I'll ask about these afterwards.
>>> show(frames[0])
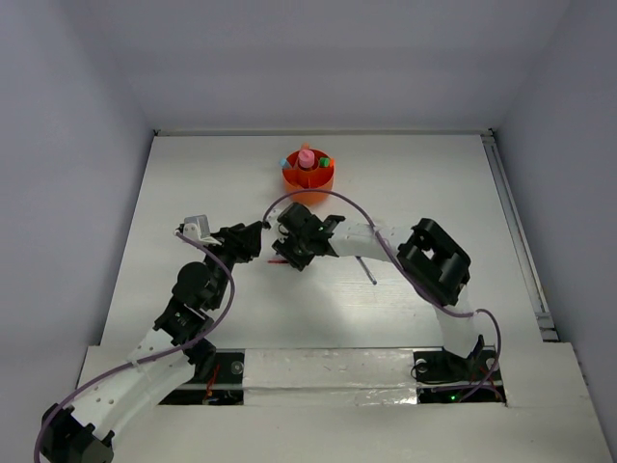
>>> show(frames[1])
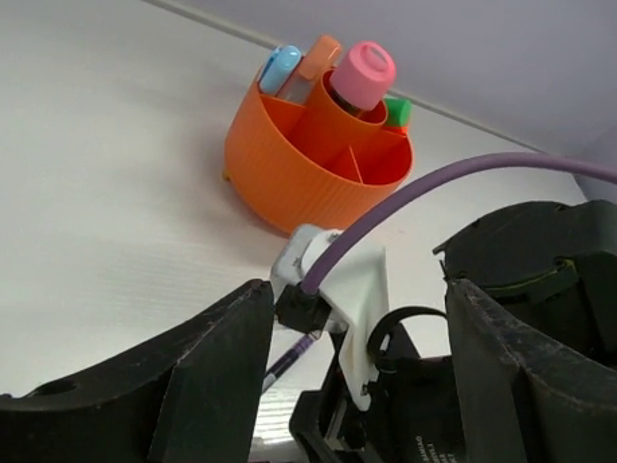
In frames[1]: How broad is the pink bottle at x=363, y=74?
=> 4.9 centimeters.
